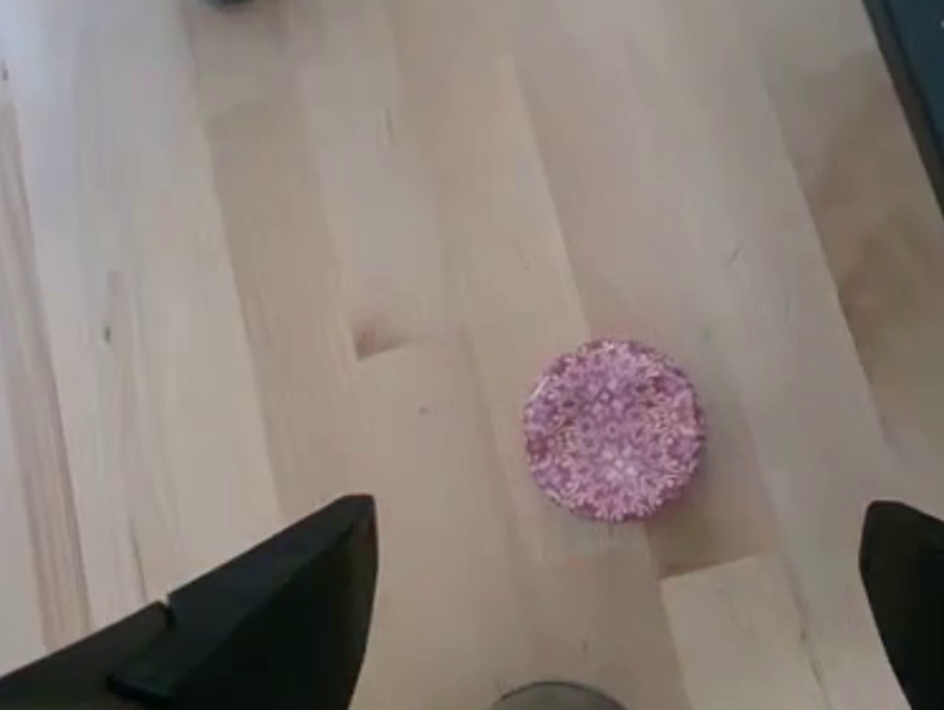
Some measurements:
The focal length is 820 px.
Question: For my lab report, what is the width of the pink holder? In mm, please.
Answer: 61 millimeters, roughly.

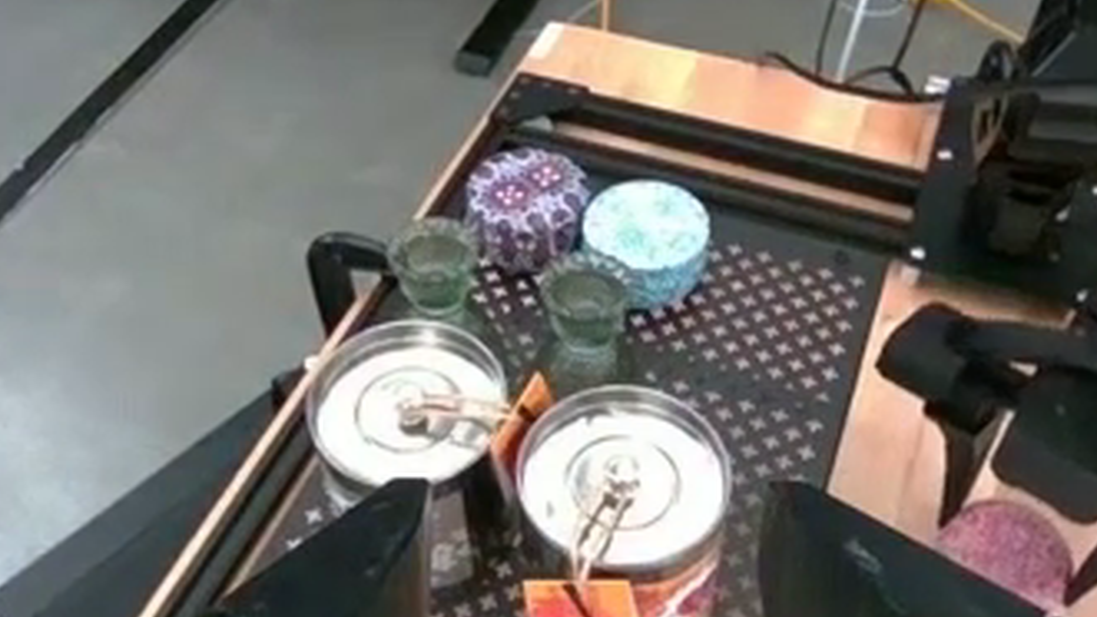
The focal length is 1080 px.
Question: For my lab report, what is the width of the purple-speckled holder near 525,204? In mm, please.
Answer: 60 millimeters, roughly.

